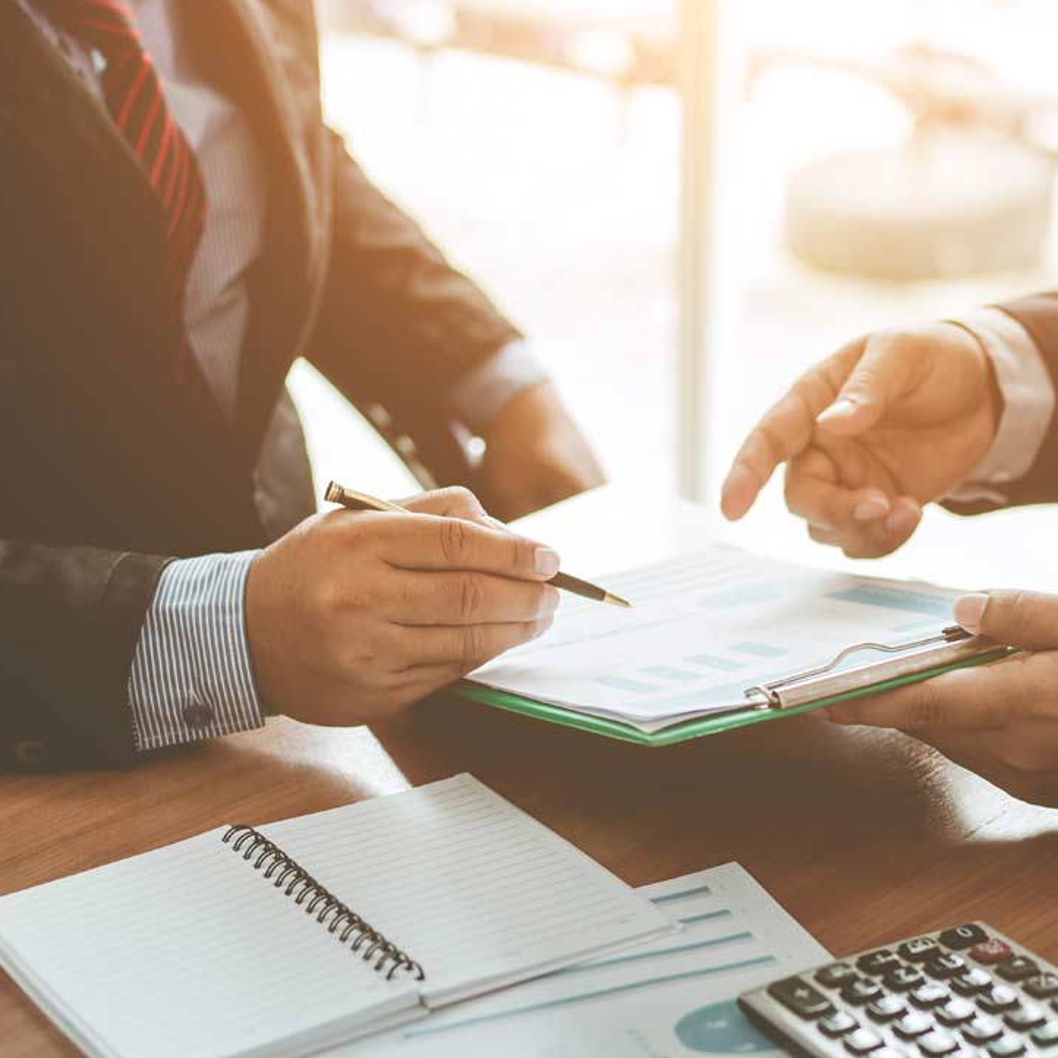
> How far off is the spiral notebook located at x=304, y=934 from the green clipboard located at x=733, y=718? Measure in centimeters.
20.8 centimeters
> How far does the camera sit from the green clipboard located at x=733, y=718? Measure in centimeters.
110.0 centimeters
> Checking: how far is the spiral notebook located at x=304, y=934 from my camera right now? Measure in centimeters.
105.6 centimeters
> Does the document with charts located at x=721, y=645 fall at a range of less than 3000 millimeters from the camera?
Yes
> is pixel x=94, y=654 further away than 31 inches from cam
Yes
